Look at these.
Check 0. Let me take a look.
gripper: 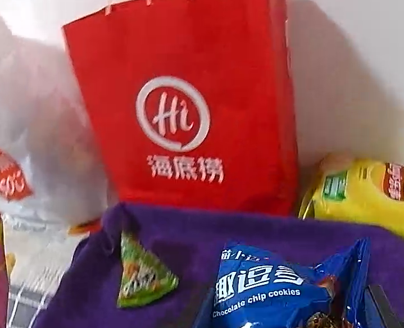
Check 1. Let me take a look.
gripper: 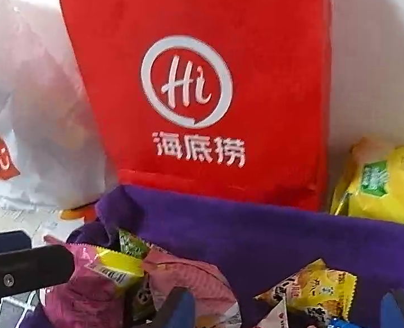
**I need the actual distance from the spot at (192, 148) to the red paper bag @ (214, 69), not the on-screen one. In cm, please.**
about 8.5 centimetres

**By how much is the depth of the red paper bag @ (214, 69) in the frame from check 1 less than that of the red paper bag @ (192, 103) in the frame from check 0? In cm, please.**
7.4 centimetres

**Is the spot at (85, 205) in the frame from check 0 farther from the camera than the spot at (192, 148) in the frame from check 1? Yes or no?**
yes

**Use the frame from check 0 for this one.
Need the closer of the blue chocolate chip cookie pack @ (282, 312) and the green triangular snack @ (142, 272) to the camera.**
the blue chocolate chip cookie pack

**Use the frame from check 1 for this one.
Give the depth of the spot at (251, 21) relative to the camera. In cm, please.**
about 22.0 centimetres

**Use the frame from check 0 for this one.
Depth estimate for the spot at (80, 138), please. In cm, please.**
about 44.9 centimetres

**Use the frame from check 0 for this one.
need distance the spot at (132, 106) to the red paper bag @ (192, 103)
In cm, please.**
about 7.1 centimetres

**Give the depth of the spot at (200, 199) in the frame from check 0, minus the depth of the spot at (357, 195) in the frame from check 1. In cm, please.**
10.4 centimetres

